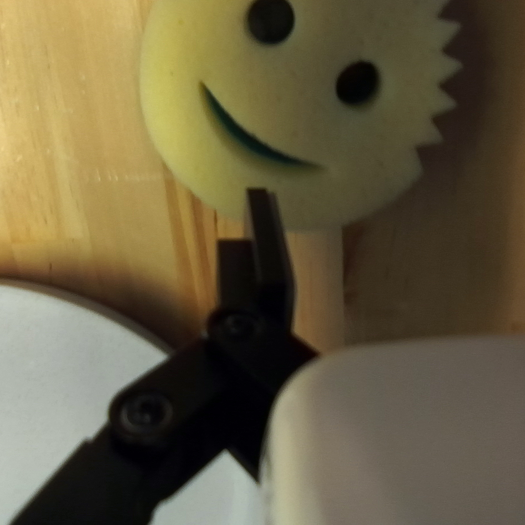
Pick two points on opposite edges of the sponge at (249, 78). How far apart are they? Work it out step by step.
Real span ≈ 9.8 cm
Endpoints: (139, 78), (448, 78)
Span in pixels = 448 − 139 = 309 px
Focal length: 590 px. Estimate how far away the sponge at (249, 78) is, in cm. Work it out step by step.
Depth = focal length × real span ÷ span in pixels = 590 × 9.8 ÷ 309 = 18.7 cm
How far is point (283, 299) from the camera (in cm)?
11.0
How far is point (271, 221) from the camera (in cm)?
12.7
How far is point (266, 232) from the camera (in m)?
0.123
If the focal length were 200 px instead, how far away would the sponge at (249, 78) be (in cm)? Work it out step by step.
Depth = focal length × real span ÷ span in pixels = 200 × 9.8 ÷ 309 = 6.3 cm
